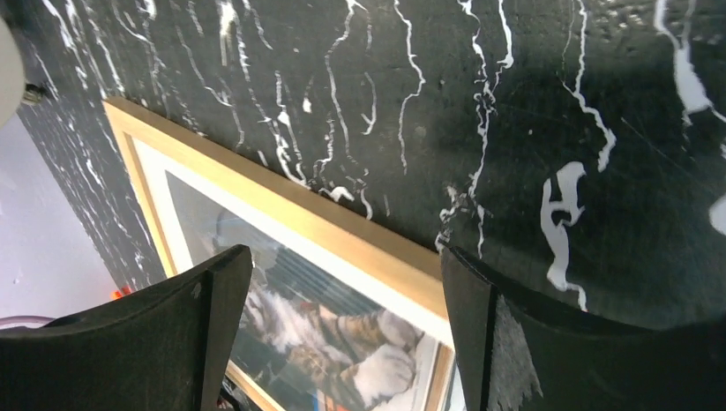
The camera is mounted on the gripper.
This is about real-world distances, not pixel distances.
dist point (510, 217) to point (133, 276) - 66.3 centimeters.
point (133, 276) camera range - 63.1 centimeters.
measured depth of point (462, 350) - 11.9 centimeters.
point (385, 81) depth from viewpoint - 15.4 centimeters.
depth reading for point (510, 217) - 14.7 centimeters.
straight-line distance point (597, 138) to point (385, 81) - 7.9 centimeters.
